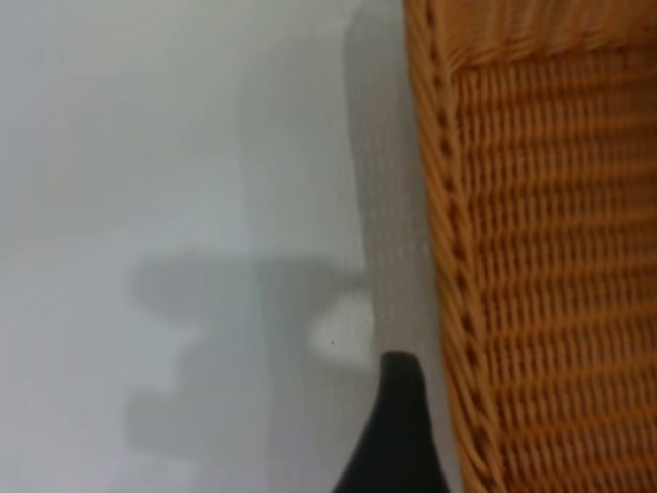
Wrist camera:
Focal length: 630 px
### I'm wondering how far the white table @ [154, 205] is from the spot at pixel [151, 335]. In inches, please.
2.6 inches

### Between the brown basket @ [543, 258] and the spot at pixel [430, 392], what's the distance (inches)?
3.5 inches

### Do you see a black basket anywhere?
no

